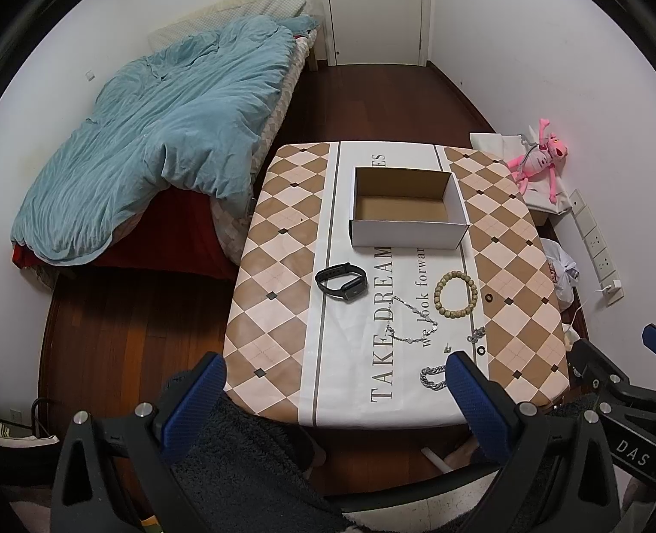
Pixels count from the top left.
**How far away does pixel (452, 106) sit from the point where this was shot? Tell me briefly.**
The camera is separated from pixel (452, 106) by 145.5 cm.

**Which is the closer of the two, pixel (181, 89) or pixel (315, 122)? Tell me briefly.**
Between pixel (315, 122) and pixel (181, 89), the nearer to the camera turns out to be pixel (181, 89).

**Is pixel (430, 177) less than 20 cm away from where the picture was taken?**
No

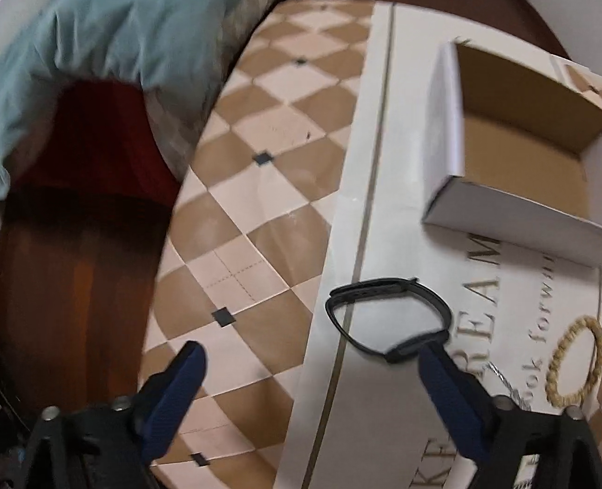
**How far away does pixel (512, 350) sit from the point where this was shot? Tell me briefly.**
The camera is separated from pixel (512, 350) by 15.8 cm.

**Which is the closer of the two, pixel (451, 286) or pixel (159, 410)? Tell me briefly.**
Between pixel (159, 410) and pixel (451, 286), the nearer to the camera turns out to be pixel (159, 410).

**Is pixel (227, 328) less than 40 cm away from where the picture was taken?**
Yes

